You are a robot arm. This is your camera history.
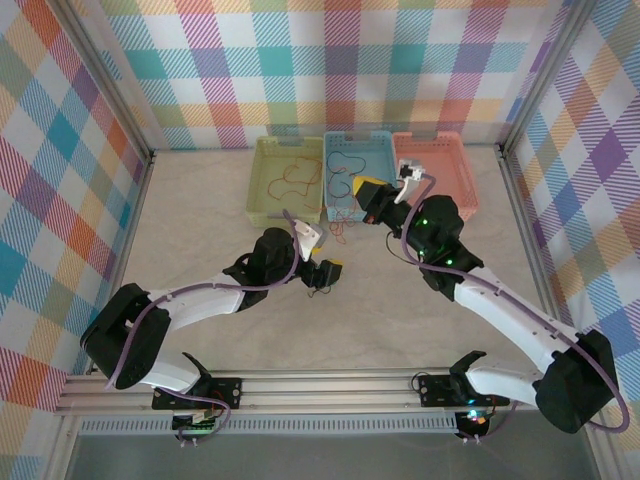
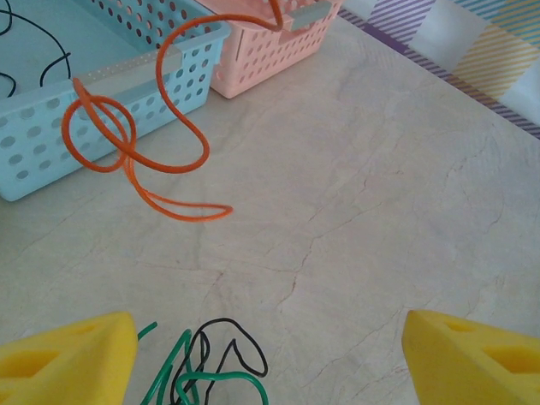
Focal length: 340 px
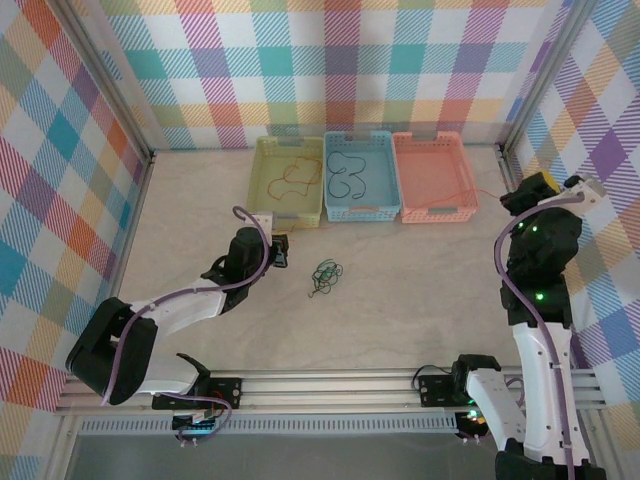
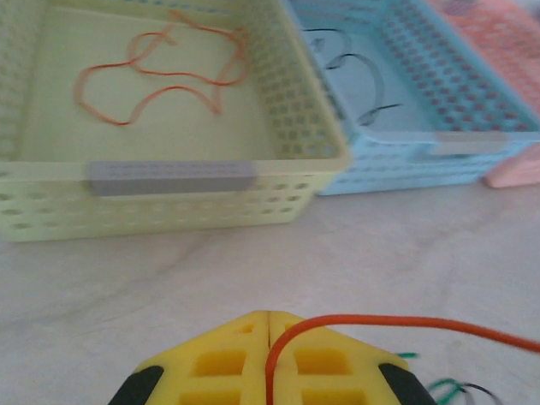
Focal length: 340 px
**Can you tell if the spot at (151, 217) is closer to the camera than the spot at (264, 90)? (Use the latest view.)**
yes

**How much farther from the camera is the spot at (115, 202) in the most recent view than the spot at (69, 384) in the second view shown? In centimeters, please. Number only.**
11.7

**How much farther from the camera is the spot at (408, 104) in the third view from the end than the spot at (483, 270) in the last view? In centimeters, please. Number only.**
15.5

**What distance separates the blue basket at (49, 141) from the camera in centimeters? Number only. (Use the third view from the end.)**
21.1

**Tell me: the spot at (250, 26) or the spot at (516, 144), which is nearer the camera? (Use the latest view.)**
spot at (516, 144)

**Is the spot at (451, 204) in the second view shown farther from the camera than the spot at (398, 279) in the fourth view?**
yes

